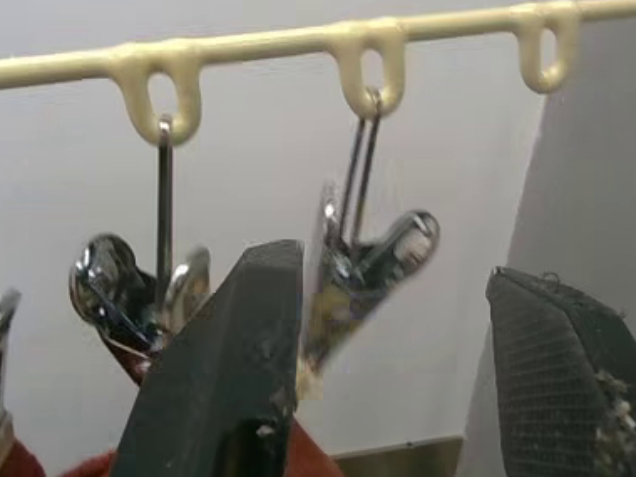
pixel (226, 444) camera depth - 6 centimetres
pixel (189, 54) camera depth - 13 centimetres
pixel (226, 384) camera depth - 7 centimetres
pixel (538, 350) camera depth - 8 centimetres
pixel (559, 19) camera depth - 15 centimetres
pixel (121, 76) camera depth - 12 centimetres
